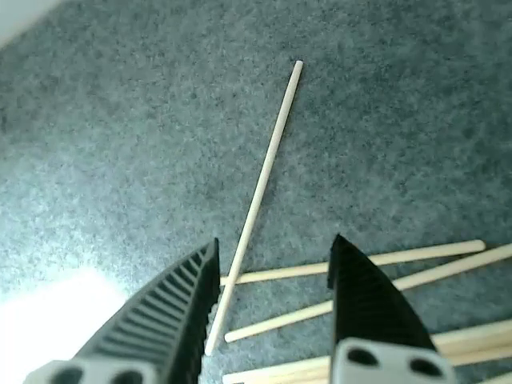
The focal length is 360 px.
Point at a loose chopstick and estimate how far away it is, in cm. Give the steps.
Pixel: (256, 200)
Edges: (207, 355), (300, 61)
Size in pixels = sqrt((300 - 207)^2 + (355 - 61)^2) = 308 px
Actual size: about 20.1 cm
Depth = focal length * actual size / size in pixels = 360 * 20.1 / 308 = 23.5 cm
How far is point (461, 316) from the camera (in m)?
0.195
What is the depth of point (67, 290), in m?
0.286
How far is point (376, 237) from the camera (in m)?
0.210
